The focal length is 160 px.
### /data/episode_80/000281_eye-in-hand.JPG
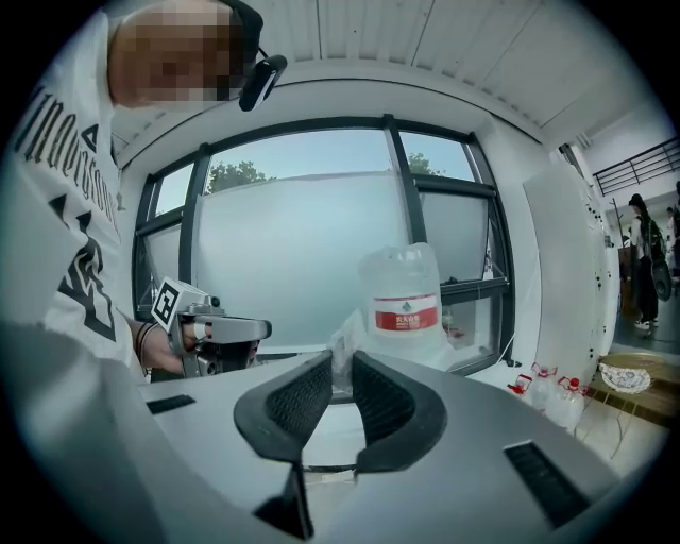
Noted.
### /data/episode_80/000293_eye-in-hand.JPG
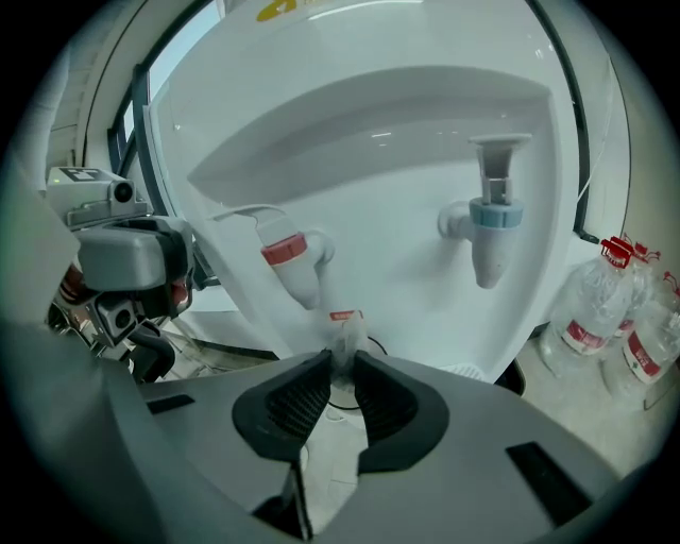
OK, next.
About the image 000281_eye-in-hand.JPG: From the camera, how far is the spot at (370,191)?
It's 108.4cm away.

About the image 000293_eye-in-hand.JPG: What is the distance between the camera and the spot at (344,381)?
Close to 10.3cm.

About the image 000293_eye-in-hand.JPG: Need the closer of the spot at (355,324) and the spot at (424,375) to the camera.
That would be the spot at (424,375).

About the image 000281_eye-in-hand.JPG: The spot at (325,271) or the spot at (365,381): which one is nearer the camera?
The spot at (365,381) is in front.

